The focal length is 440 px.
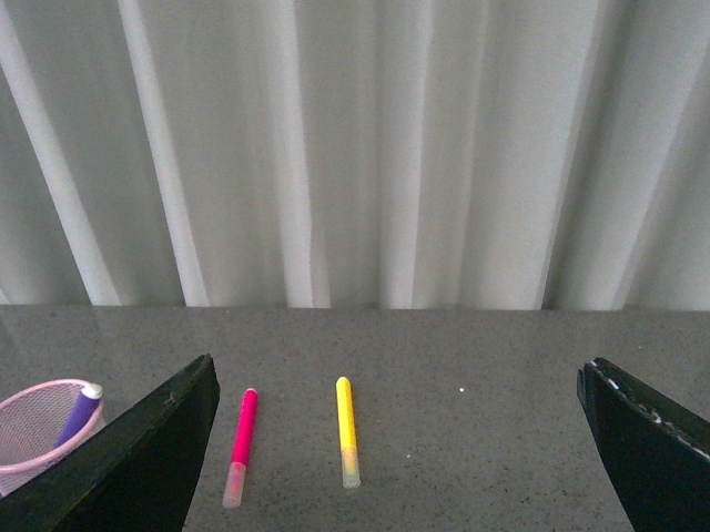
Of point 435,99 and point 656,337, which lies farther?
point 656,337

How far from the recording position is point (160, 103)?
49.7 cm

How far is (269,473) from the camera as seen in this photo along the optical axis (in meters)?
0.41

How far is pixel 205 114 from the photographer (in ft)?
1.75

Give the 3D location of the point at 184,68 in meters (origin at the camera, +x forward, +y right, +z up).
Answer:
(0.496, -0.193, 0.230)

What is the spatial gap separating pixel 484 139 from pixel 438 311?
0.813ft

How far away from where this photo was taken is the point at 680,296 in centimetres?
65.3

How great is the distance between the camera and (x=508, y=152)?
0.55 meters

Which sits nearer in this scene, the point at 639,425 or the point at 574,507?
the point at 639,425

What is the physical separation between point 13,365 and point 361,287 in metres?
0.47

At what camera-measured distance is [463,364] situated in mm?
541

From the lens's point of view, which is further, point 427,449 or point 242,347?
point 242,347

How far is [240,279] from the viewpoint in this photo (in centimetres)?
67.1

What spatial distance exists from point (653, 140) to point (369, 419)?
0.47 m

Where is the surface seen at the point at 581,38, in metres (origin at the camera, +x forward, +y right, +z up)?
(0.467, 0.241, 0.249)

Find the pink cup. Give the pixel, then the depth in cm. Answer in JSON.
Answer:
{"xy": [42, 427], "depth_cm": 39.0}

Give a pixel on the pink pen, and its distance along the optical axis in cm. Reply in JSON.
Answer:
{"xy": [241, 444], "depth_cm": 42.7}

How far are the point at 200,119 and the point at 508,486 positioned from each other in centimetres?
51.8

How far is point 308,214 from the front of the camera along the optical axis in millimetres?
573
